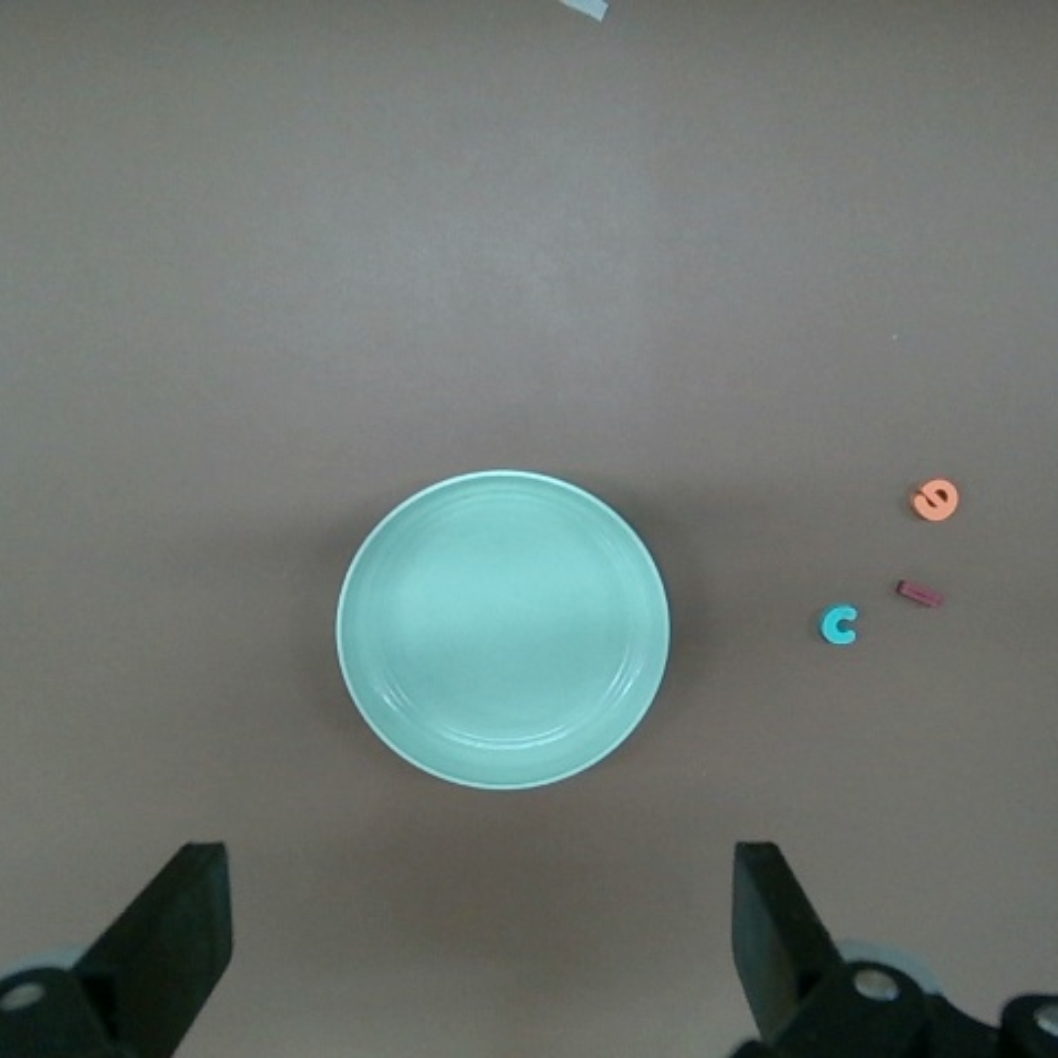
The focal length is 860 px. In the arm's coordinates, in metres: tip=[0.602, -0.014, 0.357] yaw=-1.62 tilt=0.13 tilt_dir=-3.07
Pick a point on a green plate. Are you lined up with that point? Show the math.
Green plate: pixel (503, 627)
Where the gripper would land: (511, 511)
Error right in the picture ≈ -0.006 m
Error up in the picture ≈ -0.072 m
Picture right, in the arm's axes = (cos(yaw), sin(yaw)) = (cos(-1.62), sin(-1.62)) = (-0.049, -0.999)
Picture up, in the arm's axes = (-sin(yaw), cos(yaw)) = (0.999, -0.049)
Move = error right × picture right + error up × picture up = -0.006 × (-0.049, -0.999) + (-0.072) × (0.999, -0.049) = (-0.072, 0.010) m
Goal = tip + move = (0.602, -0.014) + (-0.072, 0.010) = (0.530, -0.004) m
Length of the move = √((-0.072)² + 0.010²) = 0.073 m
Lined up (within 0.02 m)? 0.073 ≥ 0.02, so no
